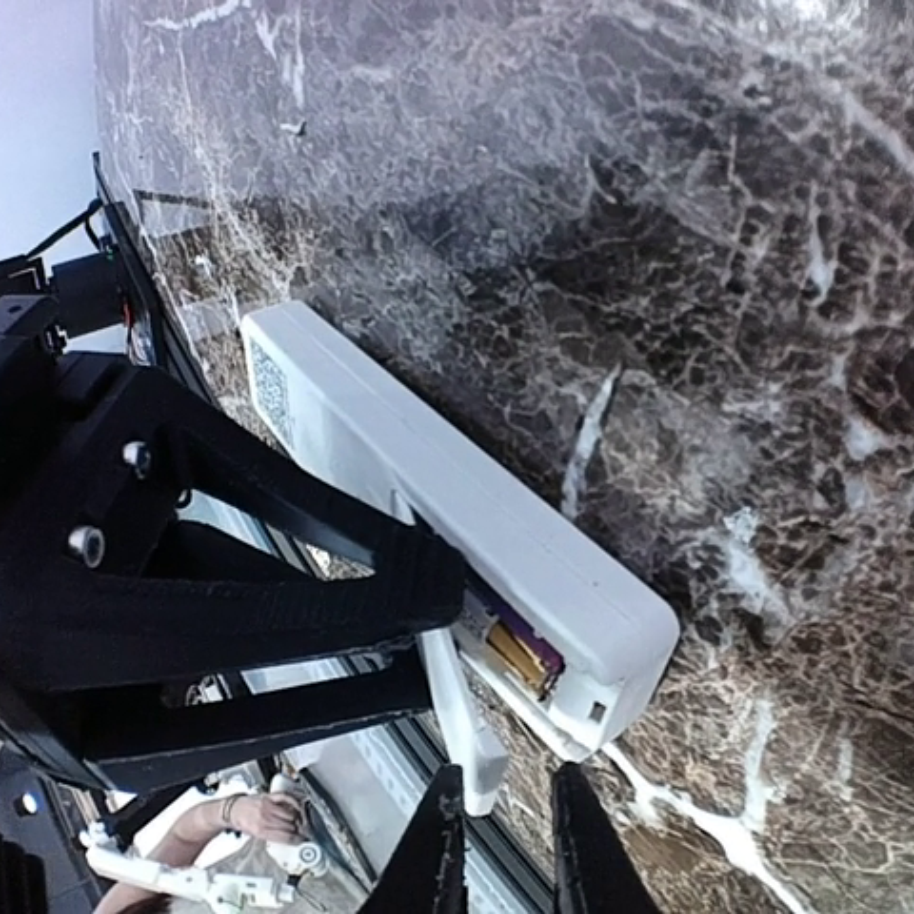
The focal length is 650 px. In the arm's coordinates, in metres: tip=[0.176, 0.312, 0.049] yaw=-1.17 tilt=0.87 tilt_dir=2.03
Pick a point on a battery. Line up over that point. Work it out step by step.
Battery: pixel (520, 654)
Where the gripper would land: (606, 718)
Error right in the picture ≈ -0.019 m
Error up in the picture ≈ 0.003 m
Picture right, in the arm's axes = (cos(yaw), sin(yaw)) = (cos(-1.17), sin(-1.17)) = (0.390, -0.921)
Picture up, in the arm's axes = (-sin(yaw), cos(yaw)) = (0.921, 0.390)
Move = error right × picture right + error up × picture up = -0.019 × (0.390, -0.921) + 0.003 × (0.921, 0.390) = (-0.005, 0.019) m
Target = tip + move = (0.176, 0.312) + (-0.005, 0.019) = (0.171, 0.331) m
Distance to move = √((-0.005)² + 0.019²) = 0.01965 m
Lined up before the move (within 0.02 m)? 0.01965 < 0.02, so yes
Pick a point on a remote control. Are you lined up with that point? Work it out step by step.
Remote control: pixel (448, 486)
Where the gripper would land: (606, 718)
Error right in the picture ≈ -0.046 m
Error up in the picture ≈ 0.026 m
Picture right, in the arm's axes = (cos(yaw), sin(yaw)) = (cos(-1.17), sin(-1.17)) = (0.390, -0.921)
Picture up, in the arm's axes = (-sin(yaw), cos(yaw)) = (0.921, 0.390)
Move = error right × picture right + error up × picture up = -0.046 × (0.390, -0.921) + 0.026 × (0.921, 0.390) = (0.006, 0.053) m
Target = tip + move = (0.176, 0.312) + (0.006, 0.053) = (0.182, 0.365) m
Distance to move = √(0.006² + 0.053²) = 0.053 m
Lined up (within 0.02 m)? 0.053 ≥ 0.02, so no
